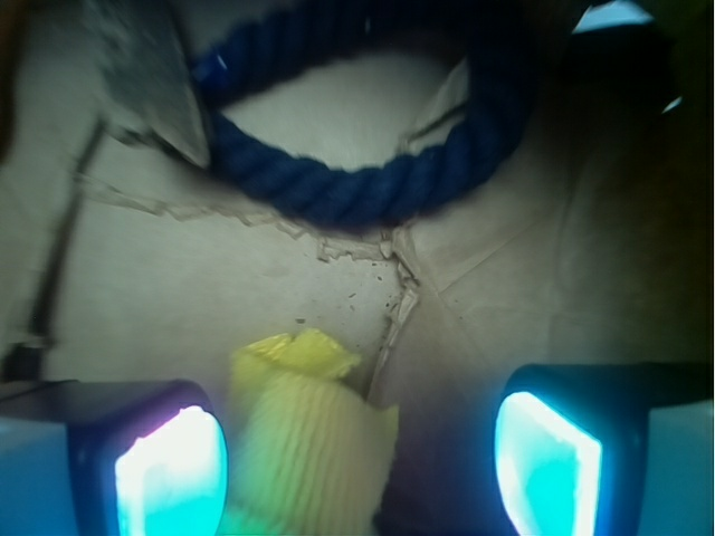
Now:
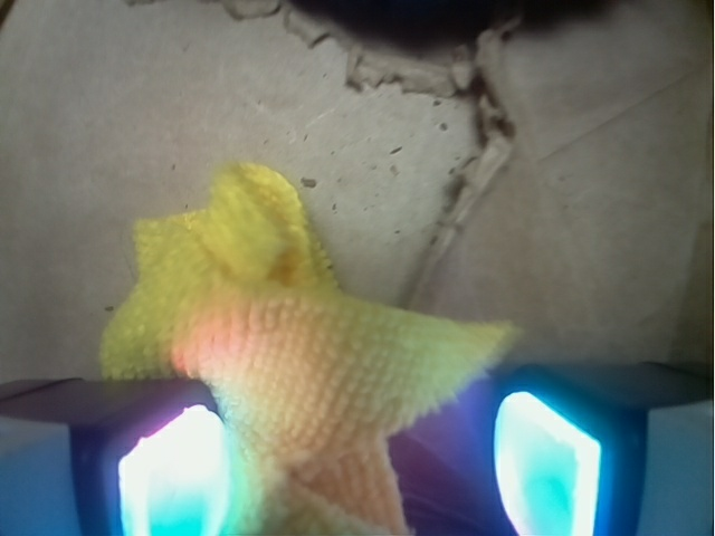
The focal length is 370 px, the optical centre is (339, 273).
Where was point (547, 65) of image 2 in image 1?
[438, 234]
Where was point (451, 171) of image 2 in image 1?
[387, 305]
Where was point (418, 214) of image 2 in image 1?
[369, 333]
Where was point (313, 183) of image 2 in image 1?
[303, 321]
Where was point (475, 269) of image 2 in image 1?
[408, 364]
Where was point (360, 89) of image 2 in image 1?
[327, 261]
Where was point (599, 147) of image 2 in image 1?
[477, 279]
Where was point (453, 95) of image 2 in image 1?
[383, 259]
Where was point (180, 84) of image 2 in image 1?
[216, 268]
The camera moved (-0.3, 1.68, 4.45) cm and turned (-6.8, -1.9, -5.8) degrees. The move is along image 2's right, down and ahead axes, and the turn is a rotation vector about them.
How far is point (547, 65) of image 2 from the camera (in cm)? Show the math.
Match in image 1: (438, 234)
Lens distortion: too large to triangulate
Estimated depth ~ 6.5 cm
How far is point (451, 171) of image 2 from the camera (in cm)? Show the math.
Match in image 1: (387, 305)
Lens distortion: small
With the camera's turn undone = (387, 305) rotated by (6.8, 1.9, 5.8) degrees = (398, 266)
Parallax in y = 266 - 171 = 95 px
Pixels from centre = 266 - 273 = -7 px
Depth = (focal length * move down - pixels from centre * move ahead) / parallax = (370 * 1.68 - (-7) * 4.45) / 95 = (621.6 - (-31.15)) / 95 = 652.75 / 95 = 6.9 cm
